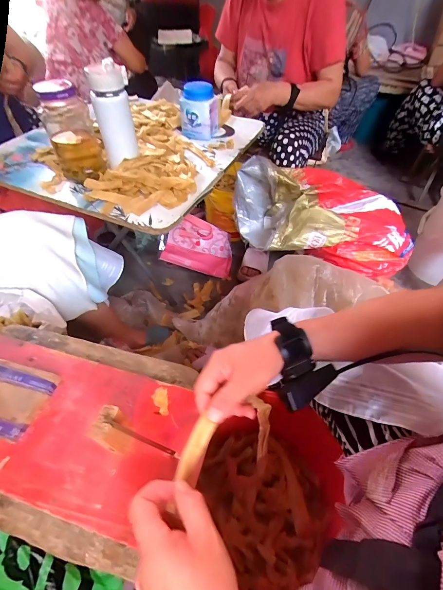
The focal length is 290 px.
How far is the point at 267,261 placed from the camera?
1175 mm

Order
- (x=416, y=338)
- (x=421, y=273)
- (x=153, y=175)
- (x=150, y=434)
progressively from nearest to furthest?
(x=416, y=338)
(x=150, y=434)
(x=153, y=175)
(x=421, y=273)

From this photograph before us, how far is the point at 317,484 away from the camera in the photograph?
543mm

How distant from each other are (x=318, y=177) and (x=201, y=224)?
43.0 centimetres

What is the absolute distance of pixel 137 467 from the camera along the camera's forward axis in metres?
0.337

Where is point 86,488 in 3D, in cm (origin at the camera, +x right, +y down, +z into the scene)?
(-15.1, 21.6, 32.4)

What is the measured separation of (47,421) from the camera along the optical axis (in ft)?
1.209

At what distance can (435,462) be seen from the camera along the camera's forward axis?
11.70 inches

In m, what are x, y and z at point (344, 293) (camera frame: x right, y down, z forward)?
(0.286, -0.003, 0.671)

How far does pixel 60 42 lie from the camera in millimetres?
1267

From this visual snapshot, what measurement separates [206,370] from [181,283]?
0.822 m

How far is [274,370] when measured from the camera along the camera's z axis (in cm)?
31.8

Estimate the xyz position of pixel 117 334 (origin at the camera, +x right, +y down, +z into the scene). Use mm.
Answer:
(-299, 112, 830)

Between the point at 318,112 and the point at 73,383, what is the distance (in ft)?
3.713

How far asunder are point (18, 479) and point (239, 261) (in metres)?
1.038

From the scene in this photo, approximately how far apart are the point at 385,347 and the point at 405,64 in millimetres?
1691

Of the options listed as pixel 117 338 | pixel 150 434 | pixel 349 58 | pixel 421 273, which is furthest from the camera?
pixel 349 58

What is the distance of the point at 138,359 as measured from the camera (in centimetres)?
43.8

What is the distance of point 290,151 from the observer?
34.99 inches

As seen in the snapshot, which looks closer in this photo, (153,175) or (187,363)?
(153,175)

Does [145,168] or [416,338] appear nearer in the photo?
[416,338]

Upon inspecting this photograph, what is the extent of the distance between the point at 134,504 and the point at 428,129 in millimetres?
1547

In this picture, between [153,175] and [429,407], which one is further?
[153,175]
